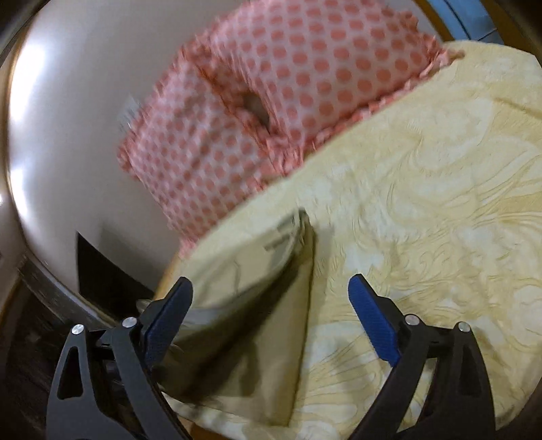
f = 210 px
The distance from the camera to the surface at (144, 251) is 97 cm.
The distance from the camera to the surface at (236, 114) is 46 cm.
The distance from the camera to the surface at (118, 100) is 48 cm.
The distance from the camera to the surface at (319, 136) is 37 cm.
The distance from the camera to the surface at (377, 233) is 17 cm.
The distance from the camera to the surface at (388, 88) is 27 cm.
